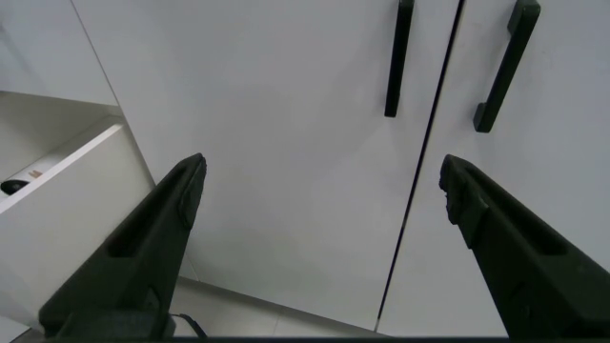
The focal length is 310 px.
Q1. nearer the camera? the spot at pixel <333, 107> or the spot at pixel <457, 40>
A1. the spot at pixel <457, 40>

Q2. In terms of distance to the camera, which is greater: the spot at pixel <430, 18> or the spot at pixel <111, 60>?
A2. the spot at pixel <111, 60>

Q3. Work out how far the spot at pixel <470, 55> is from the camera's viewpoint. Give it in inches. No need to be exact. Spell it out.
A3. ten inches

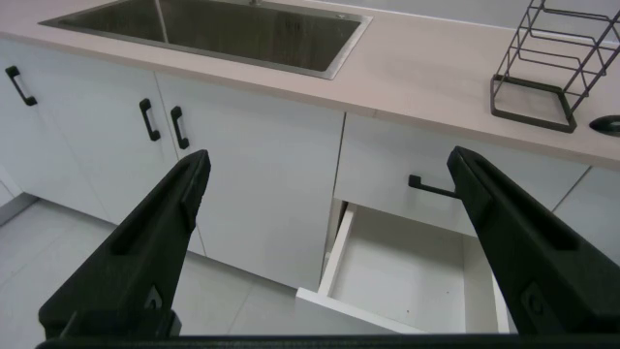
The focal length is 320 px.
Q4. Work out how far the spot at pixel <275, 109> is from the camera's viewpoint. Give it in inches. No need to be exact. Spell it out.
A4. twenty-three inches

